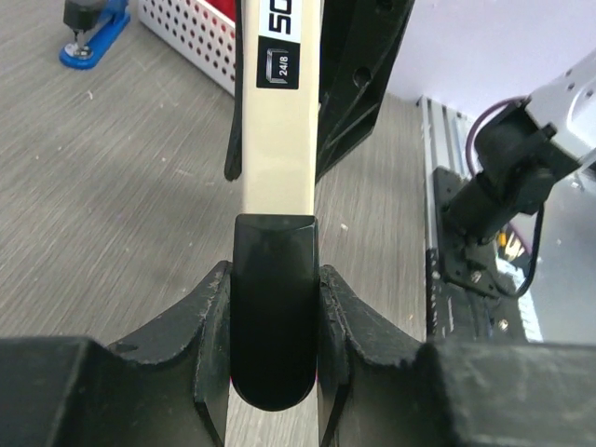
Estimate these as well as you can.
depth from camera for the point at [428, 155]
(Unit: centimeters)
That's 59.2 cm.
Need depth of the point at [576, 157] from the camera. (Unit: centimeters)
37.9 cm.
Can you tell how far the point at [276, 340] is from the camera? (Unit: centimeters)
Depth: 12.0 cm.
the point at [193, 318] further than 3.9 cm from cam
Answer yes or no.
Yes
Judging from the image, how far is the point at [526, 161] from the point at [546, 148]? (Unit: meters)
Straight line: 0.019 m.
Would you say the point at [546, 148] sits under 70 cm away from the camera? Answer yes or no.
Yes
